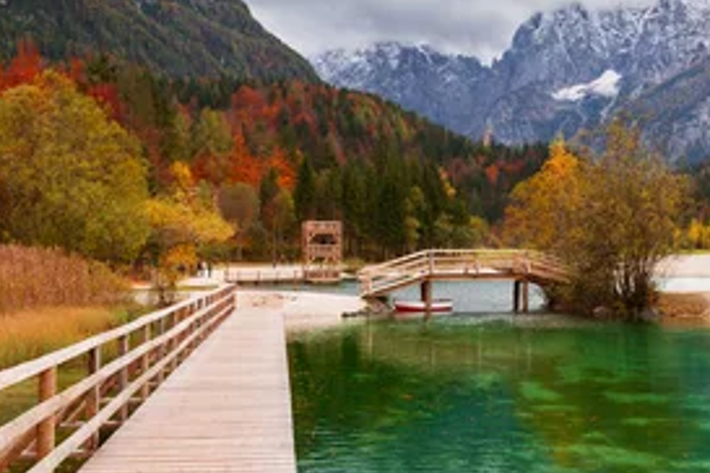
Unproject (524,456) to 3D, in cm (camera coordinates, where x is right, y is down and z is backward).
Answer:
(284, 367, -1462)

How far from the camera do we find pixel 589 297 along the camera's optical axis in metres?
41.9

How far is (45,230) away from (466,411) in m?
25.6

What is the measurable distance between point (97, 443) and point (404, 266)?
33.4 metres

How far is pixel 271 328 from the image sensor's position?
27314 millimetres

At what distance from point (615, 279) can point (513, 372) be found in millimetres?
18527

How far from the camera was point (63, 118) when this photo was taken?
39507mm

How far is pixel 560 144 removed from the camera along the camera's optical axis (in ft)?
228

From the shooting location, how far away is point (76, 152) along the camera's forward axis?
131 feet

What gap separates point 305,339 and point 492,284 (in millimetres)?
43685

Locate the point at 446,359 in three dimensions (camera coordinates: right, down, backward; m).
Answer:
(2.84, 3.82, -27.09)

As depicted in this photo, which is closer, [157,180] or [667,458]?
[667,458]

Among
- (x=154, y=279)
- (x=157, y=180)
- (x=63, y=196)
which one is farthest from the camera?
(x=157, y=180)

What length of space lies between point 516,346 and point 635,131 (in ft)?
47.7

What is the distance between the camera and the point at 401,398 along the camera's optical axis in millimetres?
20146

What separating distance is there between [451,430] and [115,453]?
7.62 m

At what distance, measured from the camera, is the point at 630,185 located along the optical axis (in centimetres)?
3897

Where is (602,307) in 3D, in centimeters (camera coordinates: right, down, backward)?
(1184, 342, -4161)

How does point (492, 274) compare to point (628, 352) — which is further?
point (492, 274)

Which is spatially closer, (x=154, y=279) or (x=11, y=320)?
(x=11, y=320)

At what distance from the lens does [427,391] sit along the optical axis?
2123cm

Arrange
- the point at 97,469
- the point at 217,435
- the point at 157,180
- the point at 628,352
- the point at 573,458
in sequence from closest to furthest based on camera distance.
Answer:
the point at 97,469 → the point at 217,435 → the point at 573,458 → the point at 628,352 → the point at 157,180

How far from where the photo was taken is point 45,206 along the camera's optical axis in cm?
3811
